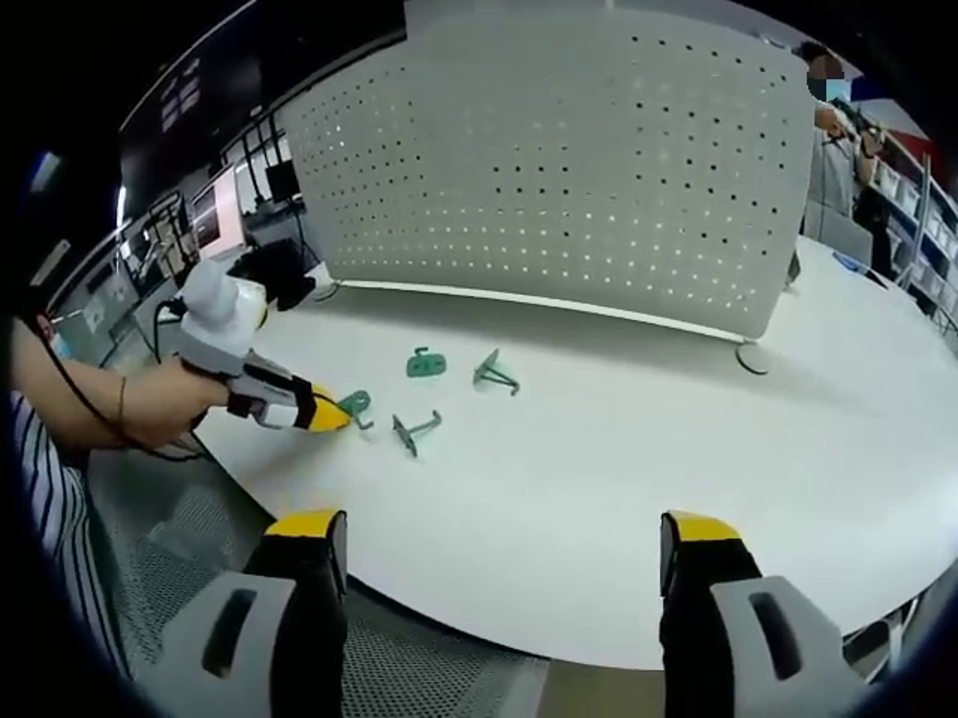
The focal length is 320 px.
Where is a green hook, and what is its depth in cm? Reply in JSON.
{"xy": [434, 422], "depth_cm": 28.4}
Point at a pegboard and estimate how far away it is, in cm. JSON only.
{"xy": [606, 157], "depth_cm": 25.3}
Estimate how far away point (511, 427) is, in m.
0.277
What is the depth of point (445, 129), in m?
0.285
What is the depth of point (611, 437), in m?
0.256
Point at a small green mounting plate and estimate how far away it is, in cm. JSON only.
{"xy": [424, 365], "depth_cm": 33.8}
